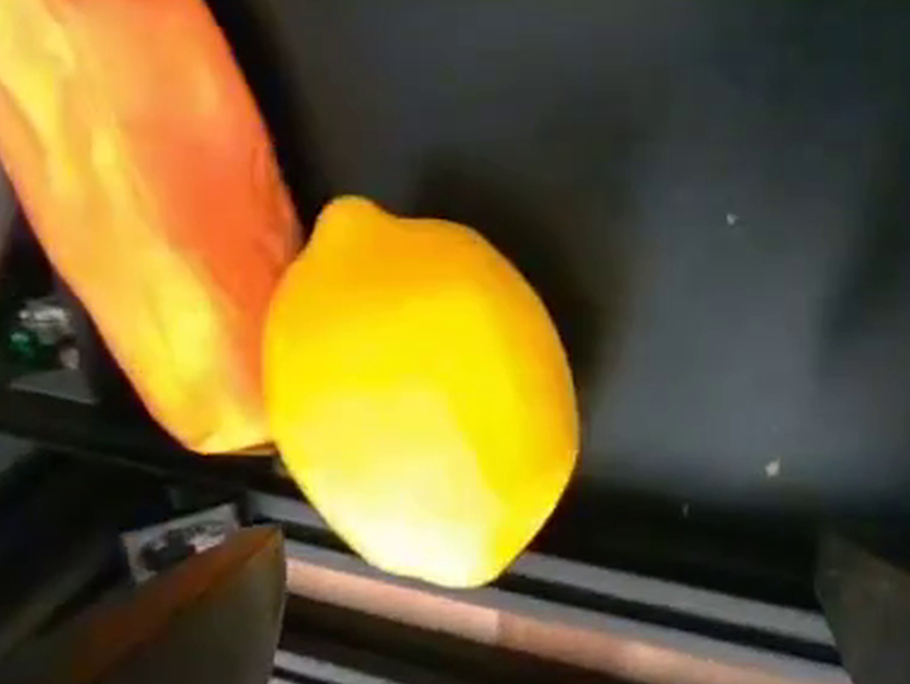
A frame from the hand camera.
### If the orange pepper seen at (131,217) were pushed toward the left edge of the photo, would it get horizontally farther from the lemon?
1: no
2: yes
2

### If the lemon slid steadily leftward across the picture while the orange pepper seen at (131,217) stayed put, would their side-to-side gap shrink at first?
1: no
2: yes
2

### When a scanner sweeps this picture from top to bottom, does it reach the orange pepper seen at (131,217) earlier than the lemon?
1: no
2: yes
2

